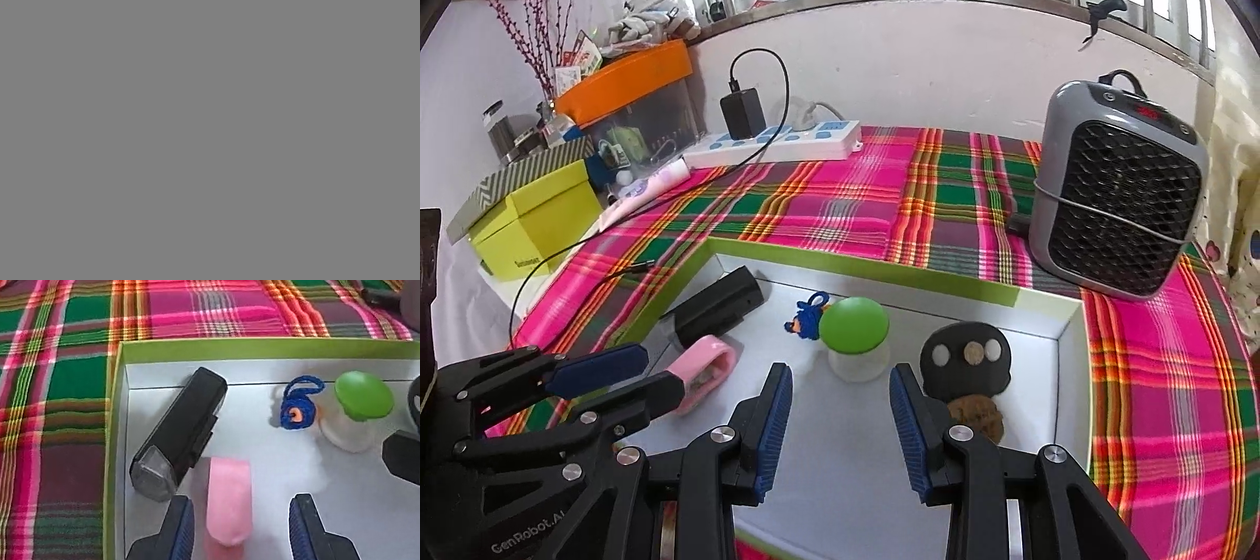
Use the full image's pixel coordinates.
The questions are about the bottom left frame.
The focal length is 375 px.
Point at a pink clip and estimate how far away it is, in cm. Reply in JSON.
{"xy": [227, 514], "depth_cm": 13.9}
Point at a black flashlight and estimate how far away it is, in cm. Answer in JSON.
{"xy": [179, 432], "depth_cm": 16.0}
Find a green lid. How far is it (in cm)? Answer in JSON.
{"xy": [362, 396], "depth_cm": 18.1}
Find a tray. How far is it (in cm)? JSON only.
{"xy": [113, 423], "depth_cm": 15.6}
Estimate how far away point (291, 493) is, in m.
0.175
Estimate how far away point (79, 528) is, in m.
0.150
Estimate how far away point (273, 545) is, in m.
0.157
